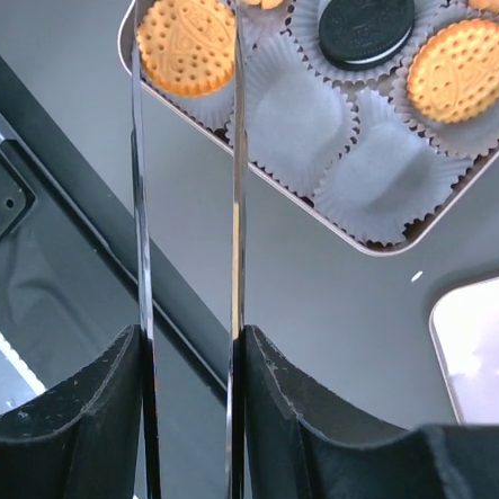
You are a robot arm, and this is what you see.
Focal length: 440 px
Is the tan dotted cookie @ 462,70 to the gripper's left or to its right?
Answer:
right
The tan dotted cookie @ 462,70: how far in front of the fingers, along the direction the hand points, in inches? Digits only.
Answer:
5.1
